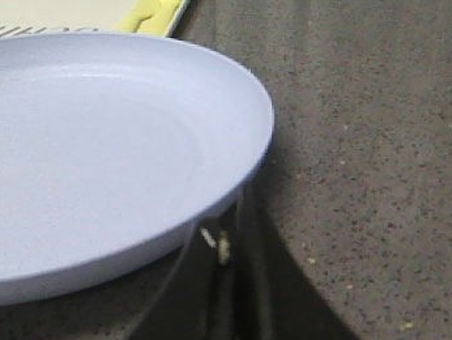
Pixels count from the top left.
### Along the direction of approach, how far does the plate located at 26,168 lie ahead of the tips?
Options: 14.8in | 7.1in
7.1in

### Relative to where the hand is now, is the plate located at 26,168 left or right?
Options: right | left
left

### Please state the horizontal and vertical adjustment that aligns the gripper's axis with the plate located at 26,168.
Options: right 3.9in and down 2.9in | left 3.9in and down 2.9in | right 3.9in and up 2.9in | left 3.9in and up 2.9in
left 3.9in and down 2.9in

